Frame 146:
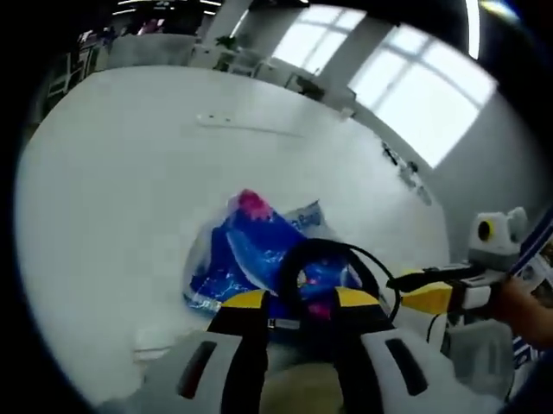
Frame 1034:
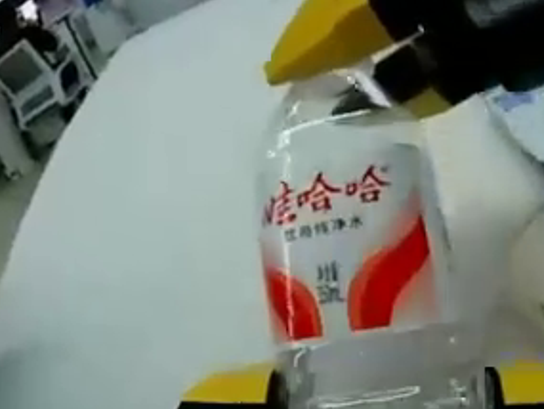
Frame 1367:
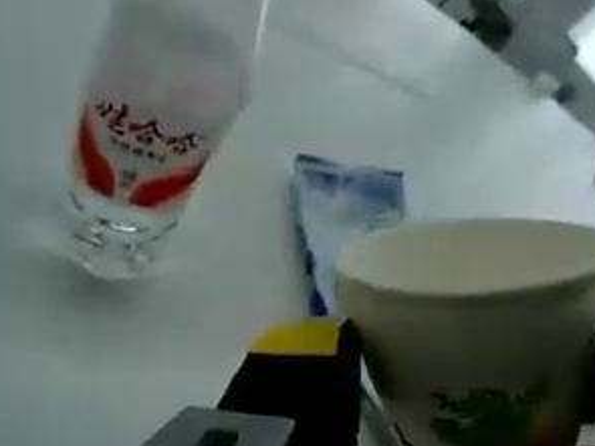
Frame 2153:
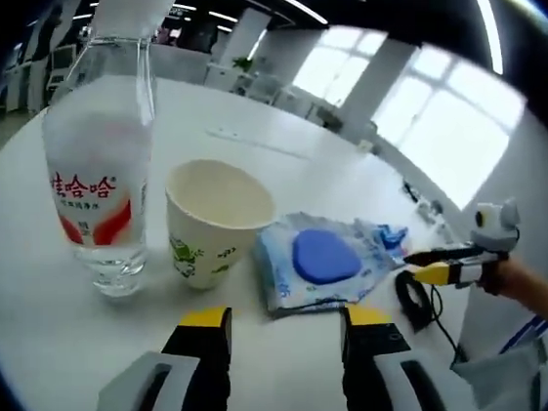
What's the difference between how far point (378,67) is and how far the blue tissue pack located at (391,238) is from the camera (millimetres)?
1982mm
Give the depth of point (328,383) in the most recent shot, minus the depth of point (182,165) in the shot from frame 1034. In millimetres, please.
-213mm
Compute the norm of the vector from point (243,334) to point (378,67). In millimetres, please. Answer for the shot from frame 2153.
3455mm
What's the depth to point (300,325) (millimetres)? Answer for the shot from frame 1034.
92mm
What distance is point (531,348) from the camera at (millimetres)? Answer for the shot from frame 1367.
75mm
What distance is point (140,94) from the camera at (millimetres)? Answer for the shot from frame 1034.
528mm
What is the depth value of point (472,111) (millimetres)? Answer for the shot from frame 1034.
245mm
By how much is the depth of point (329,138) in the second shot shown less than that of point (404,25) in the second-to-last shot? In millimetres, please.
621mm
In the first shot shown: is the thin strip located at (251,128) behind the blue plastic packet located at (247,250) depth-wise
yes
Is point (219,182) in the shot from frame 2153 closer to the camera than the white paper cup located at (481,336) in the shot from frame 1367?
no
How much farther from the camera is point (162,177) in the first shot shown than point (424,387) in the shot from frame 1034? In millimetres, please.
77mm
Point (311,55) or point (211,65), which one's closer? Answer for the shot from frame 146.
point (211,65)
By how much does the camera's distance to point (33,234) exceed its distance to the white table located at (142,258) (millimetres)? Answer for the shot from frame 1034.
99mm
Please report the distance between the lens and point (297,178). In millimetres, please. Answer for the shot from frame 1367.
290mm
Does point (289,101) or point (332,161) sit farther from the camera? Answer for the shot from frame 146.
point (289,101)
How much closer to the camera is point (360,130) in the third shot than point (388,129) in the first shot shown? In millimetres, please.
1651mm
